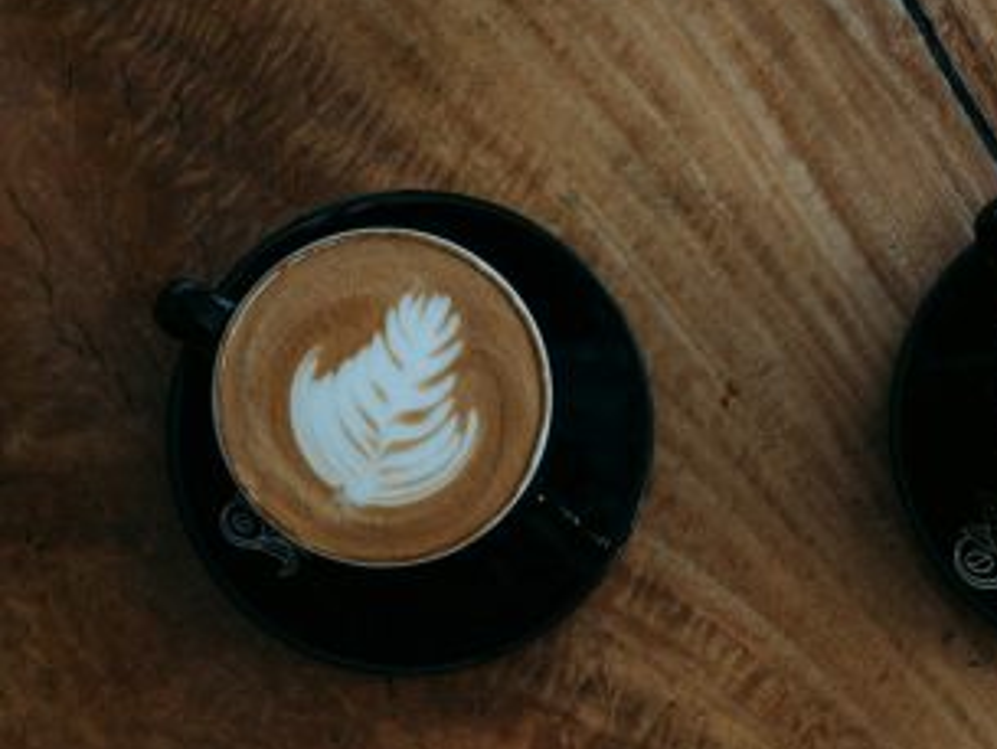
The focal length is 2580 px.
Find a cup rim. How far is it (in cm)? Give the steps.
Position in the image: (485, 273)
Endpoints: (331, 233), (439, 560)
Apparent size = sqrt((439 - 331)**2 + (560 - 233)**2) = 344 px
True size ~ 10.1 cm
Depth = focal length * true size / apparent size = 2580 * 10.1 / 344 = 75.8 cm
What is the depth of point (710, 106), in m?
0.816
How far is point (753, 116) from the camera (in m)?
0.817
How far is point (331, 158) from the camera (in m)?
0.812
